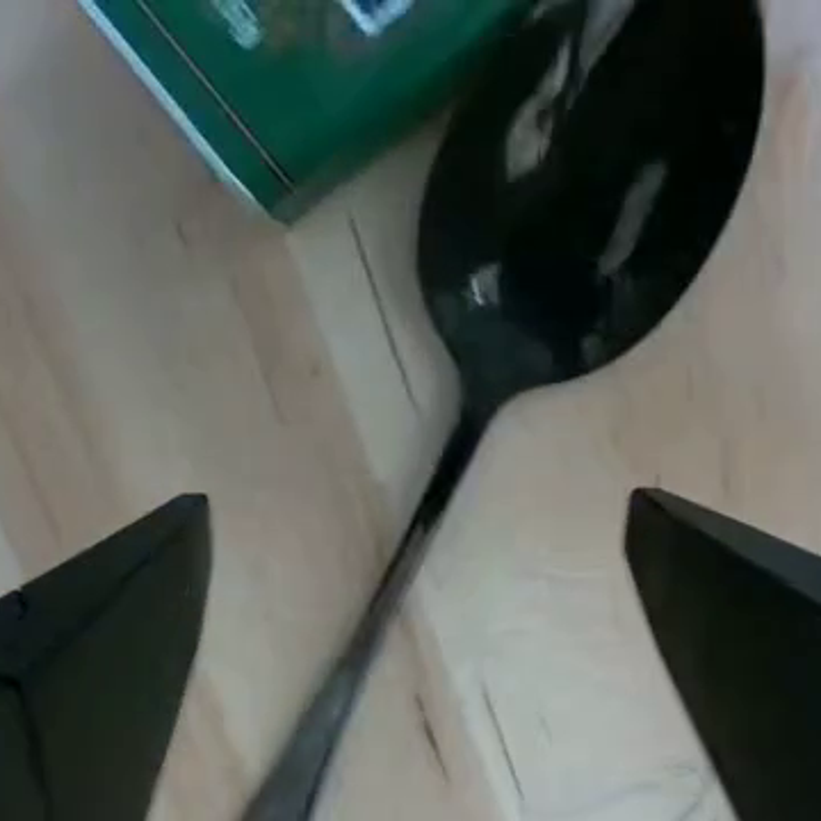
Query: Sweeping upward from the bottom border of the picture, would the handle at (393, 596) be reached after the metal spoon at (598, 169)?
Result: No
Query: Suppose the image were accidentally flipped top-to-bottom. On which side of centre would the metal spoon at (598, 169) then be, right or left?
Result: Right
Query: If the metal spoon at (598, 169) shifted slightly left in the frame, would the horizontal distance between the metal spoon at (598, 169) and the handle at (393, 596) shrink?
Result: Yes
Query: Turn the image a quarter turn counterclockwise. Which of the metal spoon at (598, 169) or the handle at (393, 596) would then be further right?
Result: The handle
